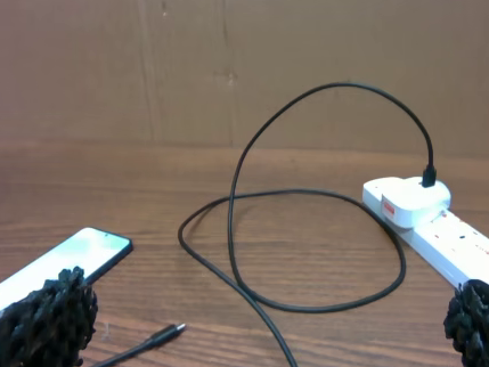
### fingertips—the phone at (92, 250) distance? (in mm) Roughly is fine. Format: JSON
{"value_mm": 362}

